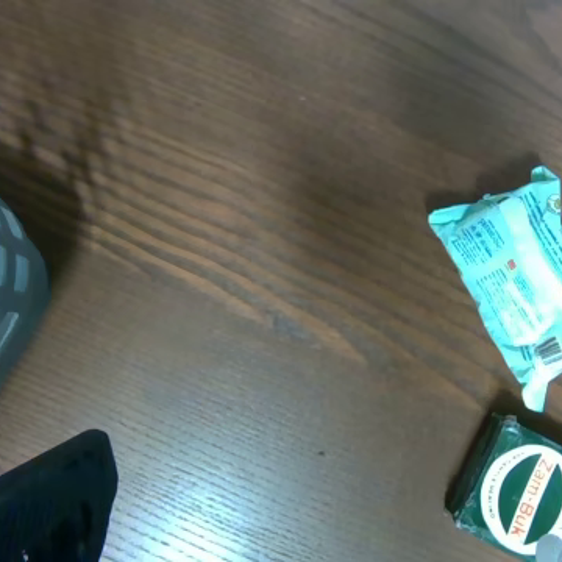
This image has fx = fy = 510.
If the camera rolled a full turn around its lens axis, which side of the image would the printed barcode at pixel x=547, y=350 be on, right or left?
1. left
2. right
2.
If the image were rotated 180 degrees, which side would the printed barcode at pixel x=547, y=350 be on, left or right?
1. right
2. left
2.
